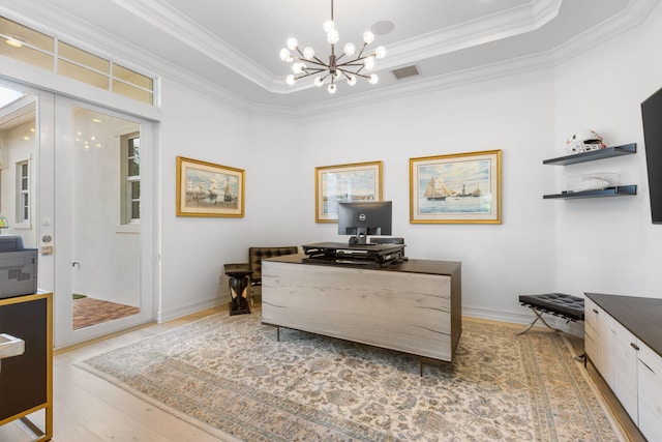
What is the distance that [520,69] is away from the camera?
11.9 ft

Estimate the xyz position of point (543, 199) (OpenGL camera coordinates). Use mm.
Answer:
(2469, 252, -3494)

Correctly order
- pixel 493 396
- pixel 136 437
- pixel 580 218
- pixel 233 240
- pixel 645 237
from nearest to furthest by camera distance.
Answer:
pixel 136 437 → pixel 493 396 → pixel 645 237 → pixel 580 218 → pixel 233 240

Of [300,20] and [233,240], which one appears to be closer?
[300,20]

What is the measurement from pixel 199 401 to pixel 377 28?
3881mm

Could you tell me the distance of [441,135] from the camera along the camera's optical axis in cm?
409

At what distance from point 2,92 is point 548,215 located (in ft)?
18.2

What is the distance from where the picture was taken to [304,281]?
2.92 meters

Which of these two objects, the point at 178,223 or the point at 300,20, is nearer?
the point at 300,20

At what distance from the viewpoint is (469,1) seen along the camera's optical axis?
2.93m

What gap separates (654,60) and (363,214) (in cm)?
274

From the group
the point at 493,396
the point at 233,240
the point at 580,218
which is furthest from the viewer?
the point at 233,240

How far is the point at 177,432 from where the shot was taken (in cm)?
180

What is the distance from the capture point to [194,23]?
3.25 metres

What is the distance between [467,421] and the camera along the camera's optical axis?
188 cm

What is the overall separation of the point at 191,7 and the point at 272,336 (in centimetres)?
347

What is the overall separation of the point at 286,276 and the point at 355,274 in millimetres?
764

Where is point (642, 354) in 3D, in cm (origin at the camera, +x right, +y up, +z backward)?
(168, -72, -162)

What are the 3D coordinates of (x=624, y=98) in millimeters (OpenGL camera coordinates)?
(2776, 1156, -2848)

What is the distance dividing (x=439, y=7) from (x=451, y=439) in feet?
12.0

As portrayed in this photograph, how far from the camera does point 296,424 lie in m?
1.86

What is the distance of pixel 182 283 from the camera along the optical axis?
13.0ft

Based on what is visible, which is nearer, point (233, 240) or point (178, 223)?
point (178, 223)
